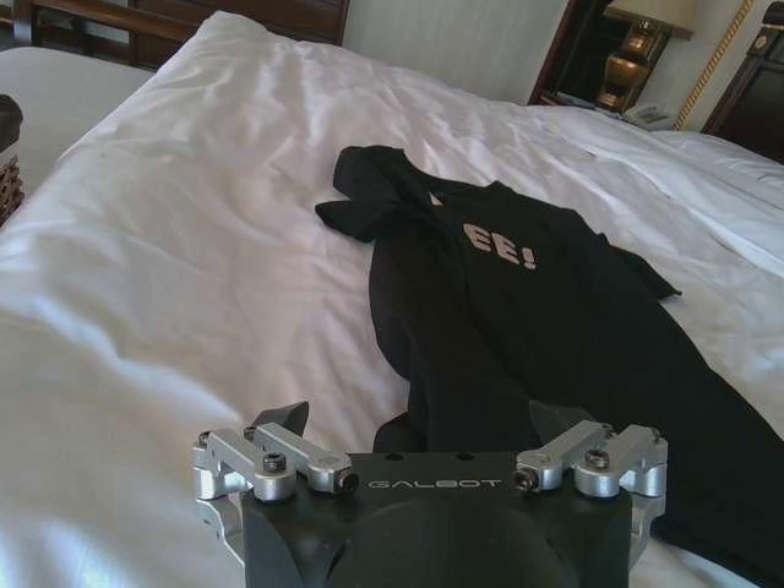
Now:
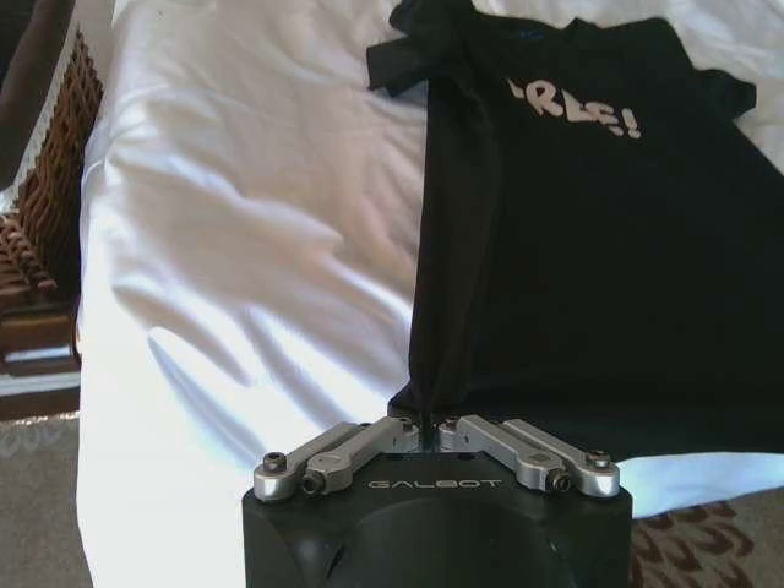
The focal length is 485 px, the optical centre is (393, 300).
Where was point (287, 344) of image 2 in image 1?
out of view
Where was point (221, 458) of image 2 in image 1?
out of view
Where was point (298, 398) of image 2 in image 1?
out of view
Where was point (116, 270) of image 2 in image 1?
out of view
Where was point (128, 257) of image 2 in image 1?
out of view
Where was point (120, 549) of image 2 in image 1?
out of view
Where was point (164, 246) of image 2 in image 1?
out of view
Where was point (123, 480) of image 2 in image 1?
out of view
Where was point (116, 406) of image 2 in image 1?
out of view
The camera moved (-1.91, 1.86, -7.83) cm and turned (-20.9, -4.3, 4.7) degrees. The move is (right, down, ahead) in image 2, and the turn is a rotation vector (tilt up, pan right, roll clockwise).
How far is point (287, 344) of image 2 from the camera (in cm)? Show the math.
Same point in image 1: out of view, so can't triangulate
Depth by eye ≈ 27.8 cm
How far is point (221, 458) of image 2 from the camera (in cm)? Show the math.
Same point in image 1: out of view, so can't triangulate
Depth by eye ≈ 25.7 cm
